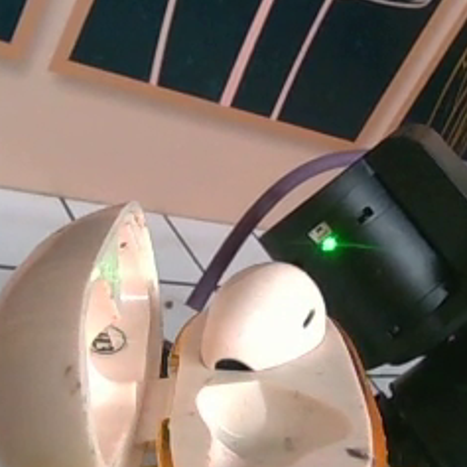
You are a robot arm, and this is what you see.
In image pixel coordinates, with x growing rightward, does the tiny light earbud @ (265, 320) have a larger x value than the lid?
yes
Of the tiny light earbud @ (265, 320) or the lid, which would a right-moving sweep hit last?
the tiny light earbud
